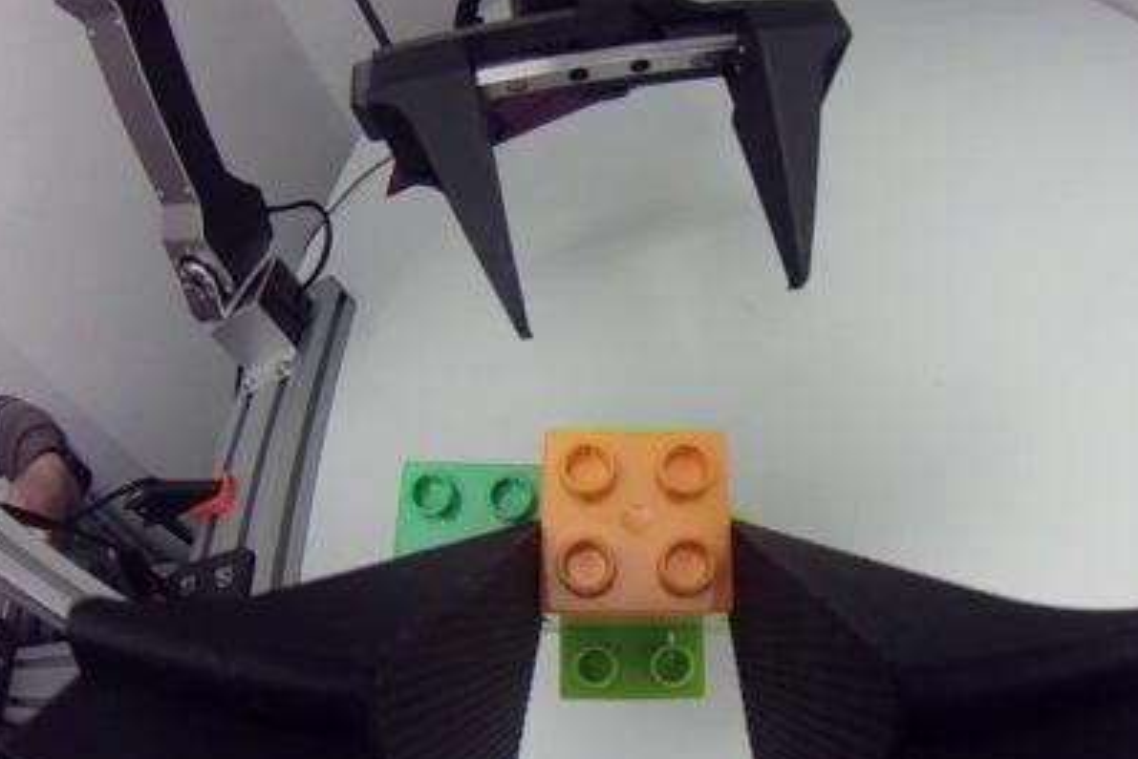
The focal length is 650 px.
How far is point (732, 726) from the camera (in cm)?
23.3
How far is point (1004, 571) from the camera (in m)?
0.24
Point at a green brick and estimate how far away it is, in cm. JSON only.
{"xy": [629, 657], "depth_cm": 12.9}
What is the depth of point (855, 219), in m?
0.41
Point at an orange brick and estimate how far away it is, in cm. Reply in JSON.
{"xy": [634, 485], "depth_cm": 11.1}
